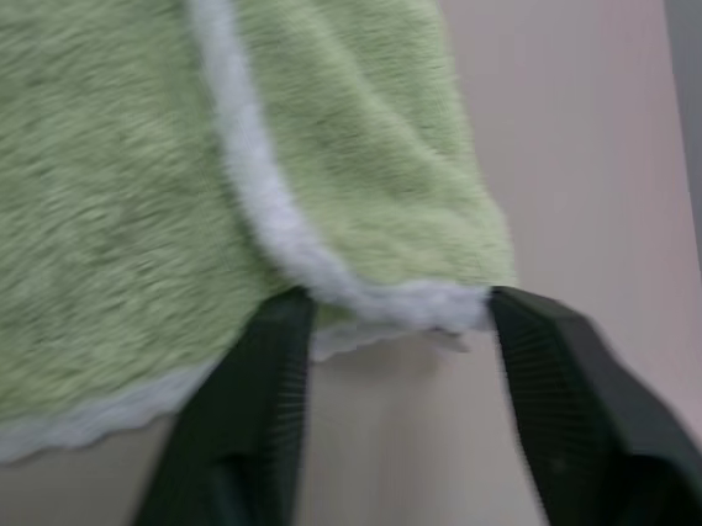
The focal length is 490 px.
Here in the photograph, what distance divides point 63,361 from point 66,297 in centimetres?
1.1

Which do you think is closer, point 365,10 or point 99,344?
point 99,344

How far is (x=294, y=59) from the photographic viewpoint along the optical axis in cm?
10.3

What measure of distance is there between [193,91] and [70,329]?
0.161 ft

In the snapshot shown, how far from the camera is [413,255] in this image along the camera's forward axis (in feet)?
0.34

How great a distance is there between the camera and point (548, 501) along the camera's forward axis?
0.08 metres

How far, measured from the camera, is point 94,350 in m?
0.08

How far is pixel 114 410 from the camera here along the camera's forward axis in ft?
0.28

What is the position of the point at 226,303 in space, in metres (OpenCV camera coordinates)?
(-0.024, 0.008, 0.092)

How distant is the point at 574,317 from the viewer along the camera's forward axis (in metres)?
0.08

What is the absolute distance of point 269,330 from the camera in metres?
0.08

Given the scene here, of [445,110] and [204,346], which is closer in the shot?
[204,346]

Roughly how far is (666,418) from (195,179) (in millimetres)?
86

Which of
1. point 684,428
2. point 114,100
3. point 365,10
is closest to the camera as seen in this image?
point 684,428

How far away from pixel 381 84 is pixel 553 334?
75 mm

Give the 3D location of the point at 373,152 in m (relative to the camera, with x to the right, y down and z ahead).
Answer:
(0.005, -0.025, 0.109)

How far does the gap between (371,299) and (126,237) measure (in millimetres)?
45

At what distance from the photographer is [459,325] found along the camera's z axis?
10.0 centimetres

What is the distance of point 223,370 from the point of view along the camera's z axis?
0.233ft

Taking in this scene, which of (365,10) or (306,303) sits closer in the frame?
(306,303)

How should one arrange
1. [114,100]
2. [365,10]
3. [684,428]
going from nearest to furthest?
[684,428] → [114,100] → [365,10]

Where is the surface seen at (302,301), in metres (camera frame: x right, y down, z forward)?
(-0.009, 0.007, 0.089)

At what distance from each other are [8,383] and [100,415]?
1.5cm
